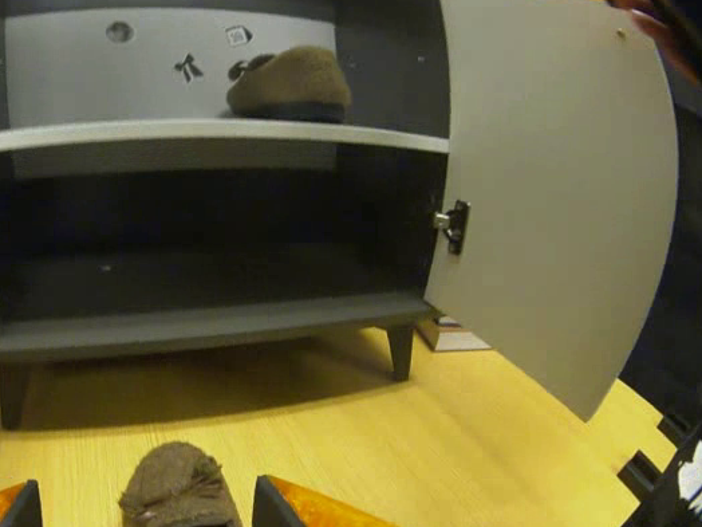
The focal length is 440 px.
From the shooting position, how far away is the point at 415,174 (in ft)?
1.595

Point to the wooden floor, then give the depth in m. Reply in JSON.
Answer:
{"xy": [441, 444], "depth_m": 0.420}

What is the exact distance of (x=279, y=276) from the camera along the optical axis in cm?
47.3

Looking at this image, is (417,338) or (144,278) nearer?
(144,278)

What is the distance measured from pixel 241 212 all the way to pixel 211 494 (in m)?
0.454

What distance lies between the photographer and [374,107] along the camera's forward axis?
548 millimetres

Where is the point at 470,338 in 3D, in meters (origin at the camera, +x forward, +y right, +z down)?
(0.621, 0.187, 0.116)

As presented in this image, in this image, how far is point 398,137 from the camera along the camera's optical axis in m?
0.385

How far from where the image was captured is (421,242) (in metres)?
0.486

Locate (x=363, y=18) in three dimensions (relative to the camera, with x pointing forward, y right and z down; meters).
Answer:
(0.525, 0.063, -0.385)

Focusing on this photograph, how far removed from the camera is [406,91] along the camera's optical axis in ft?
1.590

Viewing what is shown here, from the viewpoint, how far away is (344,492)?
33.1 cm

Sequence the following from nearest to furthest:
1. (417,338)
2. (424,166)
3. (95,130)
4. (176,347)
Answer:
(95,130) < (176,347) < (424,166) < (417,338)

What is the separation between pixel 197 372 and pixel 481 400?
0.361 m

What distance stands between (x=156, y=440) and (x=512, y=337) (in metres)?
0.350

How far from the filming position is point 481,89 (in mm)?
377

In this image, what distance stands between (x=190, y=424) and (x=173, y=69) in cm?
50.5

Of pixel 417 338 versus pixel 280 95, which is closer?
pixel 280 95
